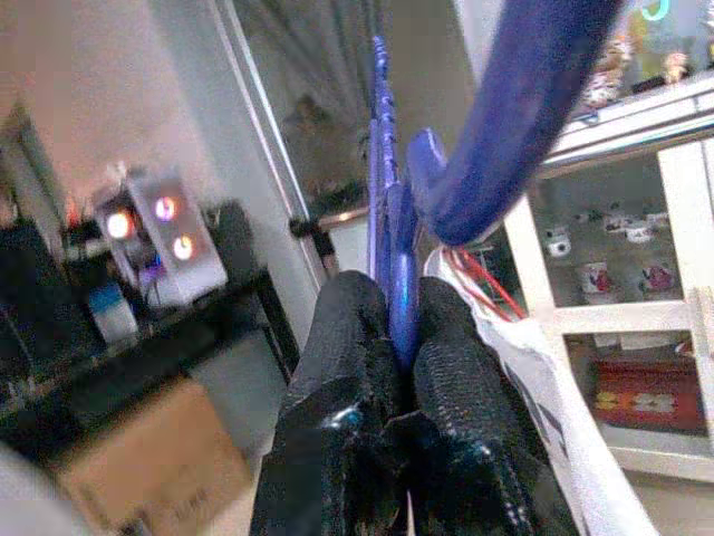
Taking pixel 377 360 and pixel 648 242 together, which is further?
pixel 648 242

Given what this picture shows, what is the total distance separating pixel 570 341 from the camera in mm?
1026

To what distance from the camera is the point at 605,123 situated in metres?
0.83

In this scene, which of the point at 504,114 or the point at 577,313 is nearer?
the point at 504,114

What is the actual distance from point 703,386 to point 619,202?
405 mm

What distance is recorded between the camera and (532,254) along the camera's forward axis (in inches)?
38.90

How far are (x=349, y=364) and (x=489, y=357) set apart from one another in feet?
0.07

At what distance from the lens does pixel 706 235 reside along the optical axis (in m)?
0.80

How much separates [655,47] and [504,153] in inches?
47.29

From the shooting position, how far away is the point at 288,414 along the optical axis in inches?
2.43

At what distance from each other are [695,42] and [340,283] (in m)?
1.20

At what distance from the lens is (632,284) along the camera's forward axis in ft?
3.13

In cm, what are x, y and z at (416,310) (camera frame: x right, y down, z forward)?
(1.0, 0.8, 7.8)

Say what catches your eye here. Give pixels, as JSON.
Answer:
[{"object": "thin purple plastic hanger", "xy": [391, 268]}]

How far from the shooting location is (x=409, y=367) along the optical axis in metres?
0.07

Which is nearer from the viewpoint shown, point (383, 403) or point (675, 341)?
point (383, 403)

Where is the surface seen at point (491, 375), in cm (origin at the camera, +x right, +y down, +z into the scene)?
(2.0, 1.7, 6.6)

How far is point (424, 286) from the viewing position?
0.09m
